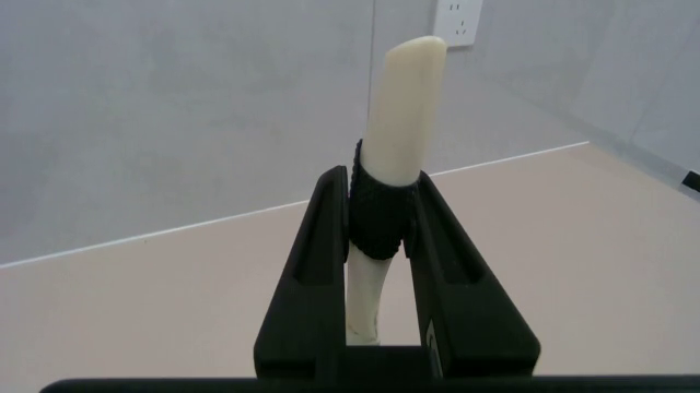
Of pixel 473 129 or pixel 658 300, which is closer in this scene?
pixel 658 300

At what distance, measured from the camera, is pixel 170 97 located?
0.441 metres

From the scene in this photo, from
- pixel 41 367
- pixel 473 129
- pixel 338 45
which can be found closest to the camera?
pixel 41 367

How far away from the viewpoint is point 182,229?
554 millimetres

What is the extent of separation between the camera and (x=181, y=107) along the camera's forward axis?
1.485ft

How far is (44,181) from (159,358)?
26.4 centimetres

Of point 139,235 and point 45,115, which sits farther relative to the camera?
point 139,235

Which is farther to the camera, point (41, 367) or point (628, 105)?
point (628, 105)

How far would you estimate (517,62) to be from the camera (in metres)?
0.633

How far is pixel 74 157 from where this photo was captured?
0.434 metres

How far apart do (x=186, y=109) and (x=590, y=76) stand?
76.3cm

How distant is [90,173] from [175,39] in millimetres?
205

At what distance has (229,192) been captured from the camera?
1.812 ft

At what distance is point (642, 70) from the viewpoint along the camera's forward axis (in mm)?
761

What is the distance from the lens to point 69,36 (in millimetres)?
367

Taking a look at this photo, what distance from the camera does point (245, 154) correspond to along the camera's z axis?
52.8cm

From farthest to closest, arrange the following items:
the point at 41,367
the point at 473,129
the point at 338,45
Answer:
the point at 473,129, the point at 338,45, the point at 41,367

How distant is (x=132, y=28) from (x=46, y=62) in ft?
0.310

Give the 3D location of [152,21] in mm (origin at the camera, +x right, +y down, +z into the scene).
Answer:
(-217, -197, 389)

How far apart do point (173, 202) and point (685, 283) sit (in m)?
0.756

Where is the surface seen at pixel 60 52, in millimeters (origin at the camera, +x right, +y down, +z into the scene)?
(-305, -155, 372)

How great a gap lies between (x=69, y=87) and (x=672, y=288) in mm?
820

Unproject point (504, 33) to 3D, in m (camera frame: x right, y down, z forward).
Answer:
(0.261, -0.277, 0.588)
